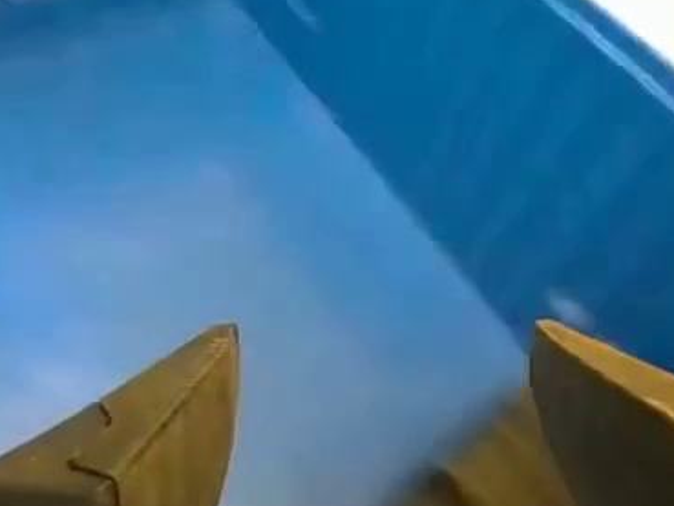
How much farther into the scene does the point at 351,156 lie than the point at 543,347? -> 35.8cm.
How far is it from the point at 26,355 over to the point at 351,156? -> 26.0cm.
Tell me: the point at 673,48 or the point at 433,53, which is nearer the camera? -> The point at 673,48.
